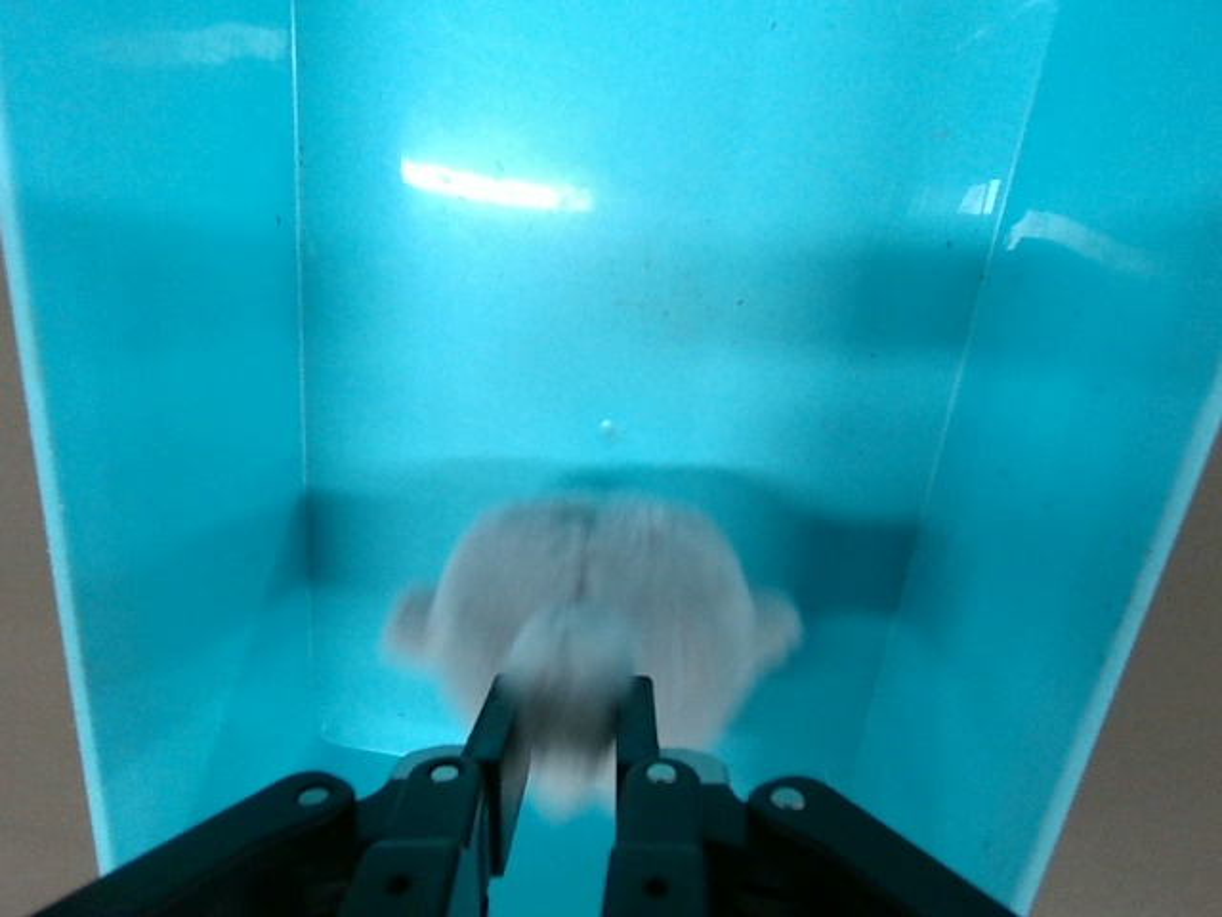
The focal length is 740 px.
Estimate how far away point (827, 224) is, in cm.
22.7
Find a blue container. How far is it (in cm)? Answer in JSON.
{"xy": [854, 277], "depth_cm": 23.1}
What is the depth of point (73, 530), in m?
0.171
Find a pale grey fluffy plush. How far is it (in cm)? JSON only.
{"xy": [575, 593], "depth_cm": 18.9}
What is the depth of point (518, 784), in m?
0.144
